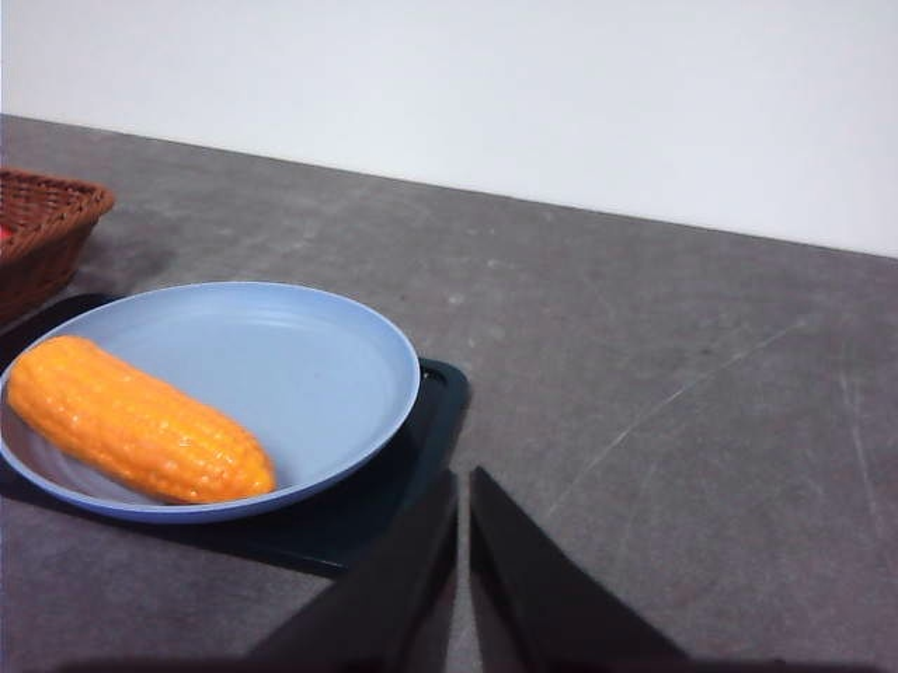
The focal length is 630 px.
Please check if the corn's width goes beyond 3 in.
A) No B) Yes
A
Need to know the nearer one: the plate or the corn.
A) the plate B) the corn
B
